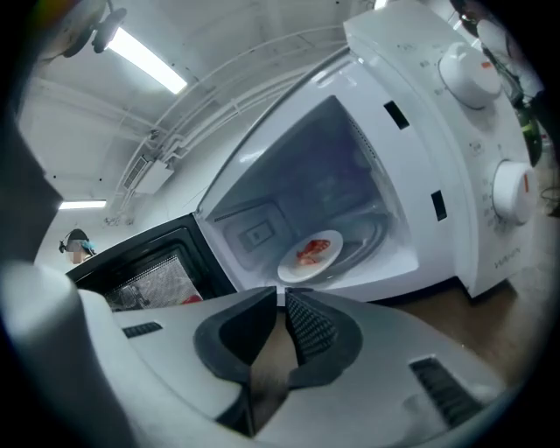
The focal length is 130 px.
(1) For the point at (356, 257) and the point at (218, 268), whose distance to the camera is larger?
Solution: point at (218, 268)
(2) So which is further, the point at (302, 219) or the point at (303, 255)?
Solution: point at (302, 219)
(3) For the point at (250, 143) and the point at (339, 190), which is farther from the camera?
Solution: point at (339, 190)
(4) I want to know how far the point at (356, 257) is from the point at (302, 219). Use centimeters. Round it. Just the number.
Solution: 27
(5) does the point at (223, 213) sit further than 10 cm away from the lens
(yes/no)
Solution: Yes.
